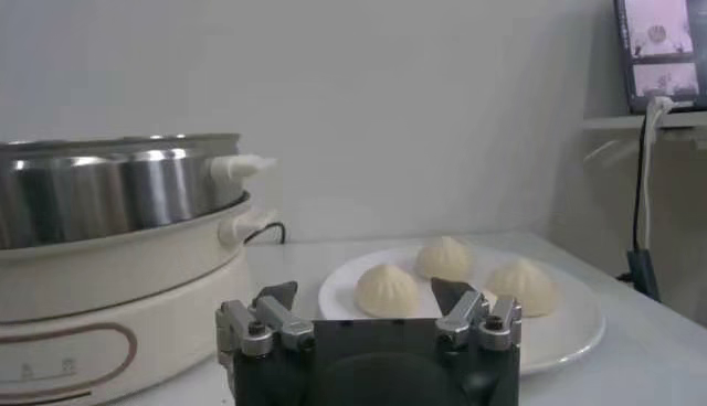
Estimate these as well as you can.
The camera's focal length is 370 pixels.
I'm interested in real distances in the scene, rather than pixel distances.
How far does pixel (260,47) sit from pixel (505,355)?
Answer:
Approx. 658 millimeters
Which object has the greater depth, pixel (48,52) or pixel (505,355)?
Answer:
Pixel (48,52)
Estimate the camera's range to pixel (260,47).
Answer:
Approx. 651 millimeters
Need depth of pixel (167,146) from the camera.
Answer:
Approx. 298 millimeters
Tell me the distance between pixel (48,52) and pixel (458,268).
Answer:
Approx. 778 millimeters
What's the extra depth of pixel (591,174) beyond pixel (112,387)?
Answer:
Approx. 466 millimeters
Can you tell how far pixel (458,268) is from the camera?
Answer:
Approx. 504 millimeters
